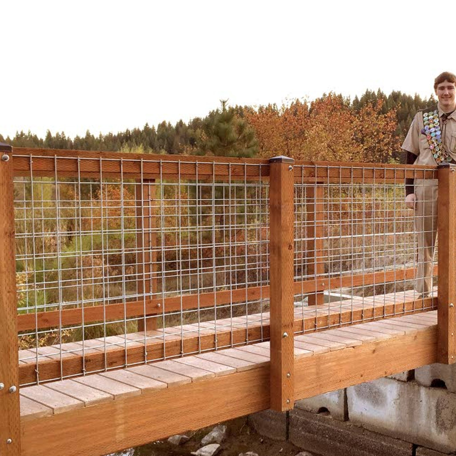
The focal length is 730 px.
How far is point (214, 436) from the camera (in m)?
8.852
